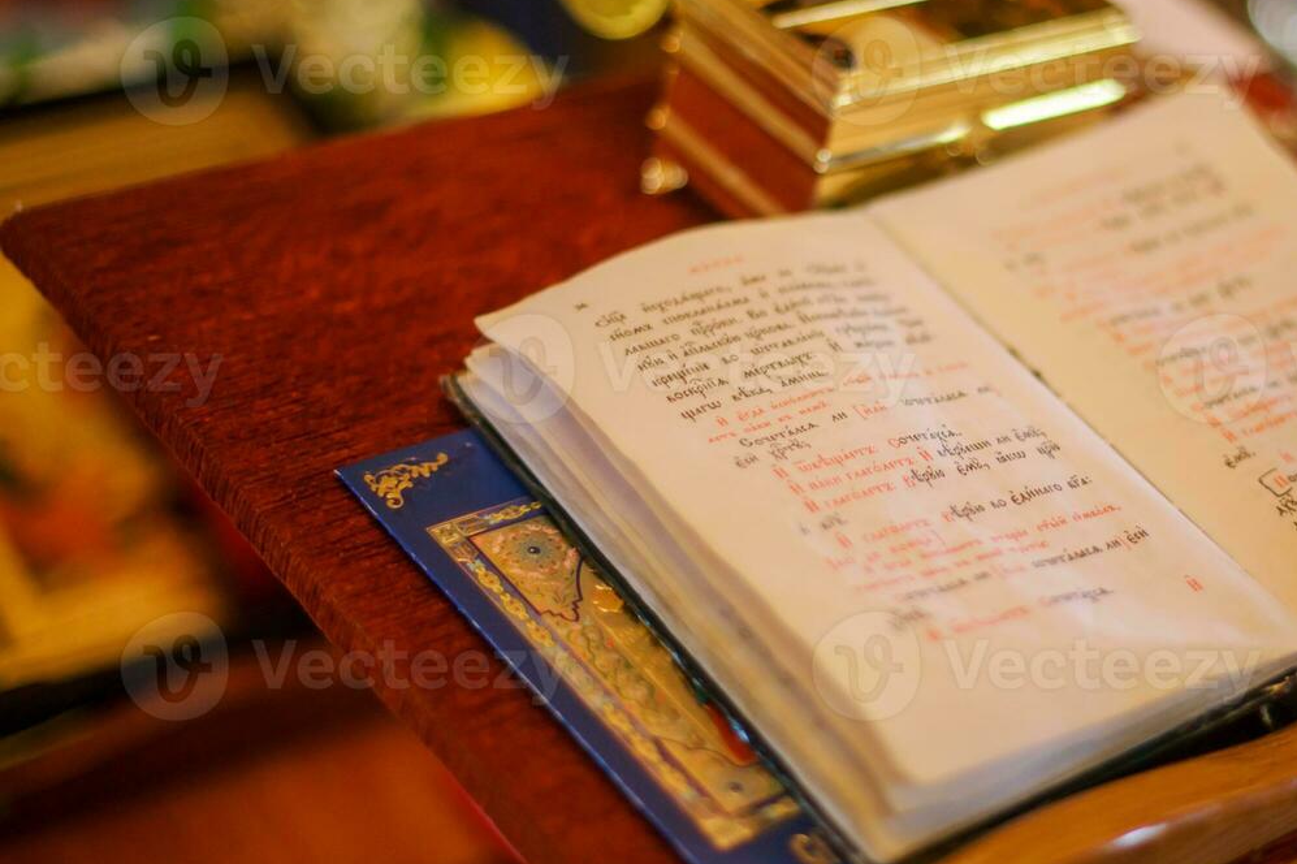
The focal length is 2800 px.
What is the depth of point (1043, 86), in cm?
88.7
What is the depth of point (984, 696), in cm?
66.1
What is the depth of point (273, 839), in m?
1.110
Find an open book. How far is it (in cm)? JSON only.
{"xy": [1046, 457], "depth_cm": 74.5}
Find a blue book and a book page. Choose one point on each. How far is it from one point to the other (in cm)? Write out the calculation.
Blue book: at (610, 685), depth ≈ 70.0 cm
Book page: at (894, 496), depth ≈ 71.3 cm
Gap in the image plane ≈ 8.5 cm
Depth gap = 71.3 - 70.0 = 1.3 cm
Straight-line distance = √(gap in the image plane² + depth gap²) = √(8.5² + 1.3²) = 8.6 cm
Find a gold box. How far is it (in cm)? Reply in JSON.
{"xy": [837, 33], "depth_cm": 86.2}
